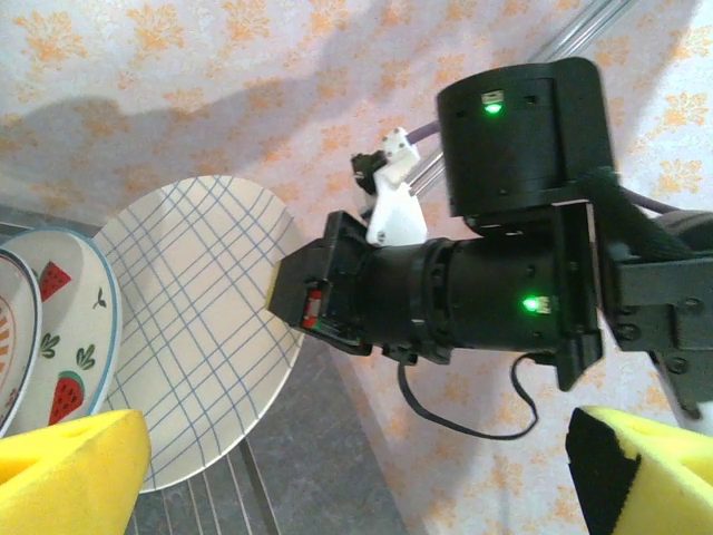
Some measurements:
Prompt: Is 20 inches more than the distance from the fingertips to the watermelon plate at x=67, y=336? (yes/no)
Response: Yes.

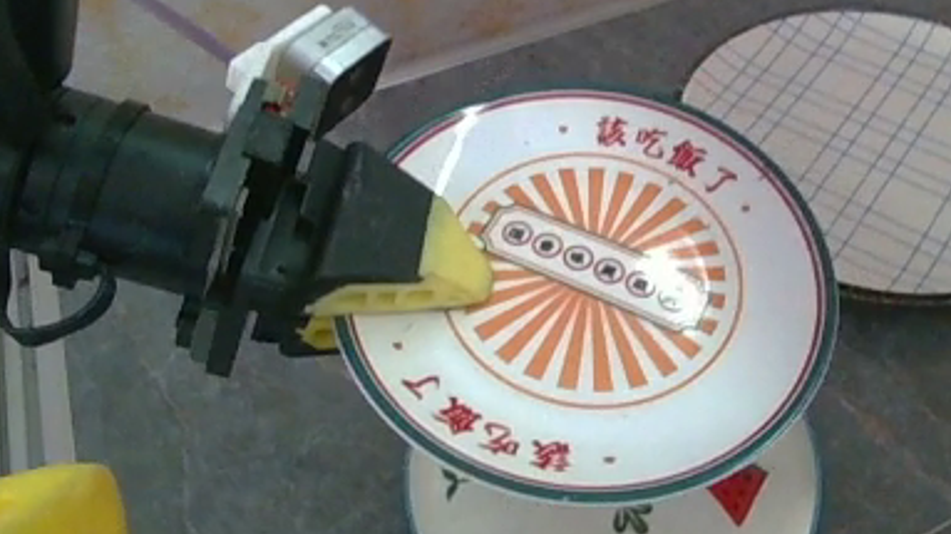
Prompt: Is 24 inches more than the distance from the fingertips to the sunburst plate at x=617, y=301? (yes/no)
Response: Yes.

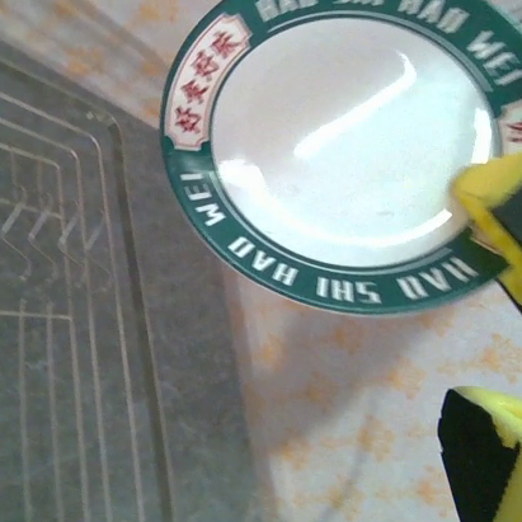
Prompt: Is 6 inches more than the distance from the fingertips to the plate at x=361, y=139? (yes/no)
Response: No.

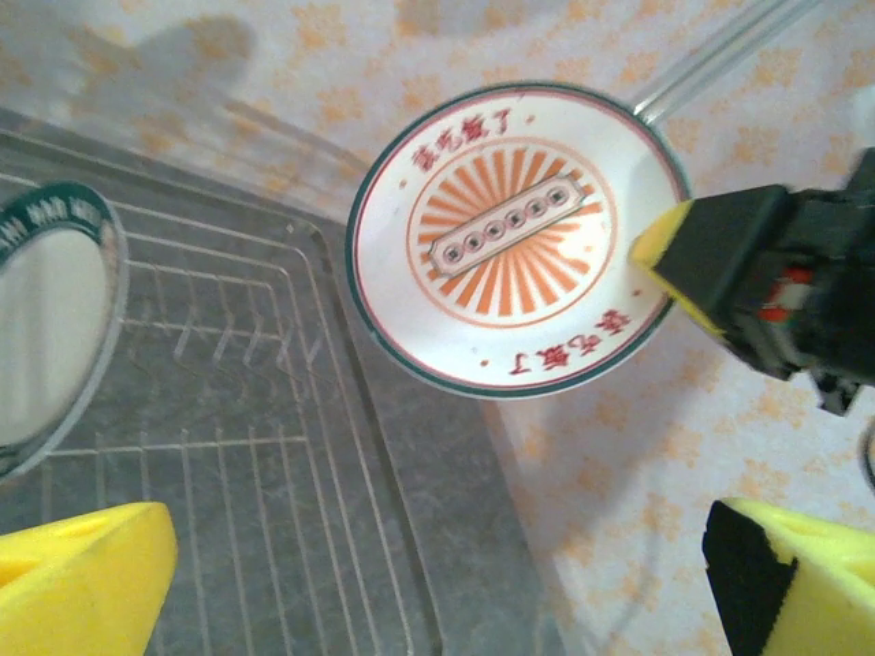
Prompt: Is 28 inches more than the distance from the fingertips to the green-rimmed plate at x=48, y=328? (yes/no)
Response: Yes.

